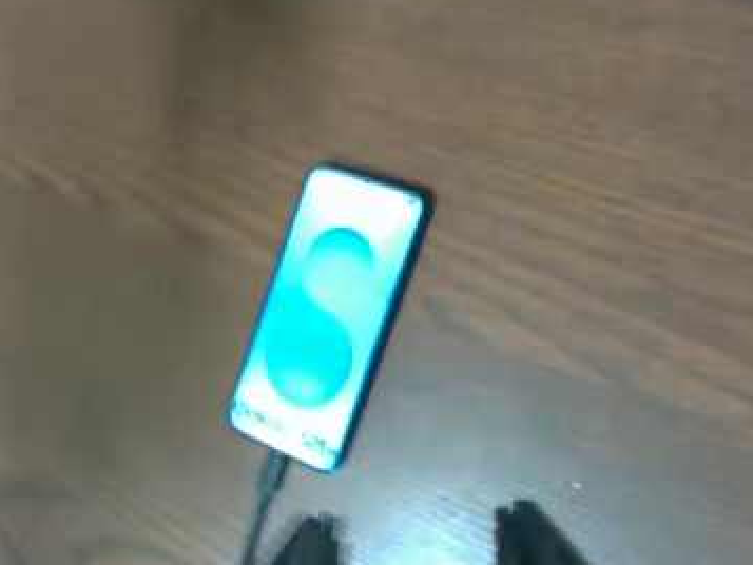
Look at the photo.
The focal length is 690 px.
real length of the phone (m) = 0.158
